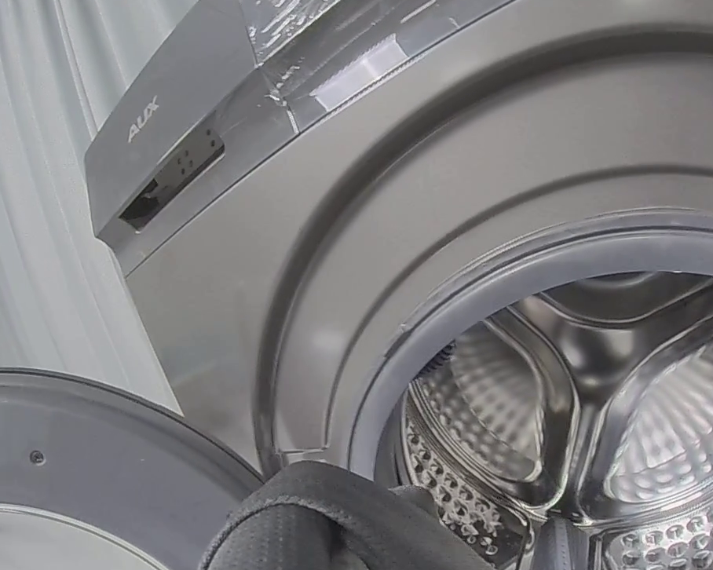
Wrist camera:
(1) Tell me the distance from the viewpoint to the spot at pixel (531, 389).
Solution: About 0.46 m from the camera.
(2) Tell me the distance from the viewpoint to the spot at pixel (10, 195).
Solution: About 1.44 m from the camera.
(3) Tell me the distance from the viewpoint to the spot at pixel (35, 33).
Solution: About 1.16 m from the camera.
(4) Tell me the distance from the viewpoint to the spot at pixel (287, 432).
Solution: About 0.27 m from the camera.
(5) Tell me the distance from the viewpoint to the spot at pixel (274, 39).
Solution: About 0.19 m from the camera.
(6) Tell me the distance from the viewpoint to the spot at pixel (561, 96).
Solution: About 0.15 m from the camera.
